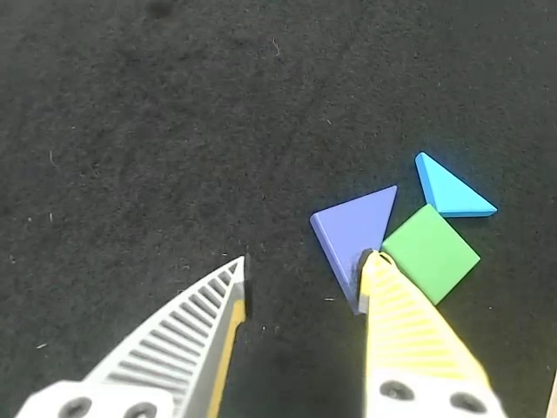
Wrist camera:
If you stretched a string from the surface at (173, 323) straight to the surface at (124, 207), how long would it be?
Roughly 9 centimeters

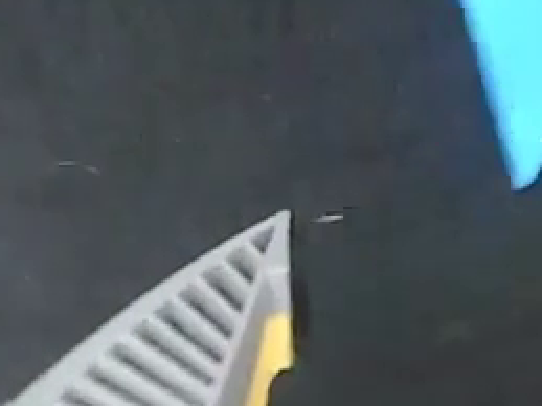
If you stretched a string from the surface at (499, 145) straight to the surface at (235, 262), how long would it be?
Roughly 7 centimeters

